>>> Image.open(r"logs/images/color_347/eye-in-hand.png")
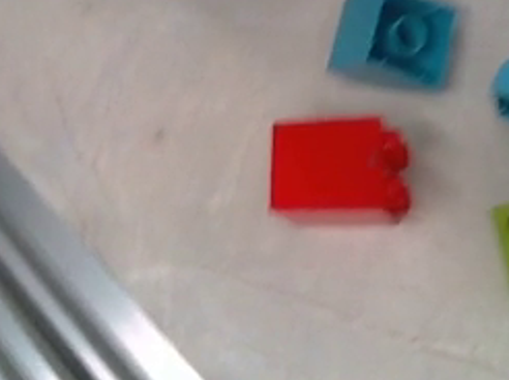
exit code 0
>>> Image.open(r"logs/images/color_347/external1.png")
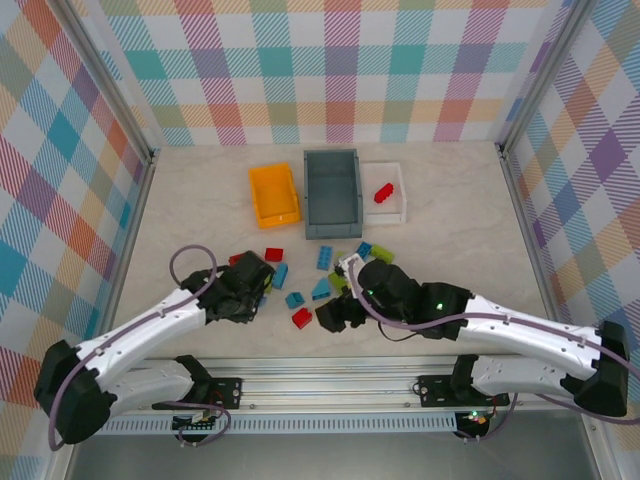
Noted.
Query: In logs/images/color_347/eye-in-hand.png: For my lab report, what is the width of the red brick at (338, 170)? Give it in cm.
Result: Looks like 3.2 cm.
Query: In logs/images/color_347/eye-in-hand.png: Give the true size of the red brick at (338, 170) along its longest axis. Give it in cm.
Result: 4.7 cm.
